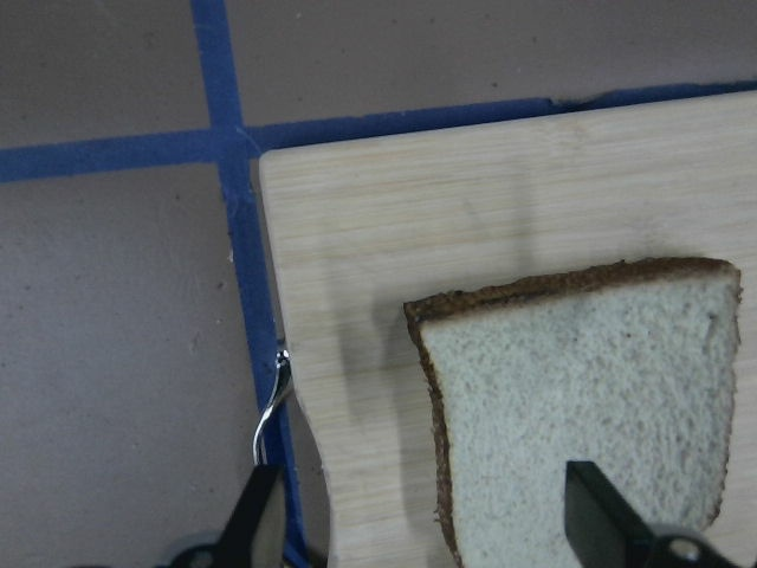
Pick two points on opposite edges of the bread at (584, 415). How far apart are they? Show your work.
True size: about 10.1 cm
Edges: (436, 441), (733, 391)
Size in pixels = sqrt((733 - 436)^2 + (441 - 391)^2) = 301 px
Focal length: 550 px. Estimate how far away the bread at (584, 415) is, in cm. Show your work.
Distance from the camera = focal length * true size / size in pixels = 550 * 10.1 / 301 = 18.5 cm
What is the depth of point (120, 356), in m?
0.186
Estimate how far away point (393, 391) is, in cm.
18.5
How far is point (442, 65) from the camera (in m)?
0.176
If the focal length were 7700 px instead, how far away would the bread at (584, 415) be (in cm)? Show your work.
Distance from the camera = focal length * true size / size in pixels = 7700 * 10.1 / 301 = 258.4 cm
